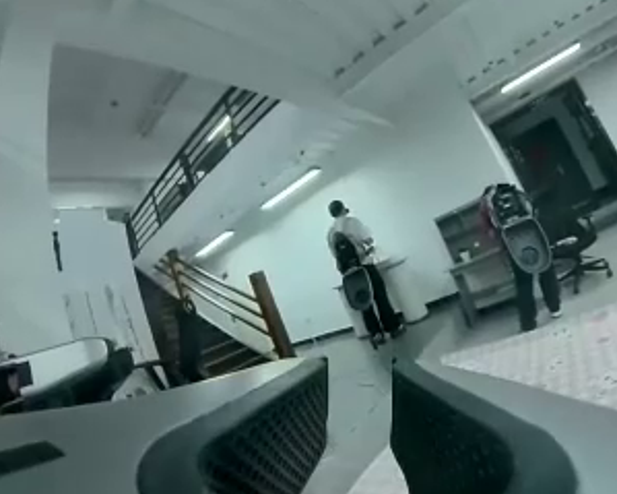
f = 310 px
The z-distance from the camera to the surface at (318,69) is 2628 millimeters.
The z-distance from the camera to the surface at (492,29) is 2550 millimeters.
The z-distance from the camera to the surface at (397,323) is 3305 millimeters.
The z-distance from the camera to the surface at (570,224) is 2616 millimeters.
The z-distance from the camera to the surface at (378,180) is 3900 millimeters.
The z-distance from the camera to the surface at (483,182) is 3163 millimeters.
